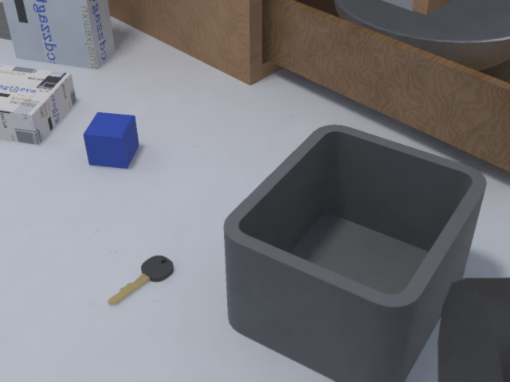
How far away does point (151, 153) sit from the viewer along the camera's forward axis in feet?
1.79

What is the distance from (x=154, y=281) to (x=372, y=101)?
0.785 ft

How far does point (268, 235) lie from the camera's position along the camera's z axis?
414mm

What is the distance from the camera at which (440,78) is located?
0.51m

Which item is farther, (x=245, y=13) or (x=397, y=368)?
(x=245, y=13)

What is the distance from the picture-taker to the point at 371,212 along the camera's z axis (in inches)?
18.21

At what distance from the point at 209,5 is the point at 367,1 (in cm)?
15.5

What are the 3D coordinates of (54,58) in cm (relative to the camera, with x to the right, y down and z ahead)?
(-18.9, -12.5, 65.7)

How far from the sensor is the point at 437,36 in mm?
652

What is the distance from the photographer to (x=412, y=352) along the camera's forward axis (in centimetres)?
36.8

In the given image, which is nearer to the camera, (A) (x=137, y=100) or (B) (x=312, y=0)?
(A) (x=137, y=100)

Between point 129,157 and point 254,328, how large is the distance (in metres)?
0.20

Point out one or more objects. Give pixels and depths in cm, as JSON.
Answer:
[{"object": "cube", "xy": [111, 140], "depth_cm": 51.5}]

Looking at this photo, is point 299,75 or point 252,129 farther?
point 299,75

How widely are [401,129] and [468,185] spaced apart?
0.17 metres

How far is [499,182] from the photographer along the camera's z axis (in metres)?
0.52

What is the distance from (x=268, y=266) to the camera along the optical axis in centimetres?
35.6

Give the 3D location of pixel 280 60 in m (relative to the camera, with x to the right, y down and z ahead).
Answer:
(0.023, -0.116, 0.619)
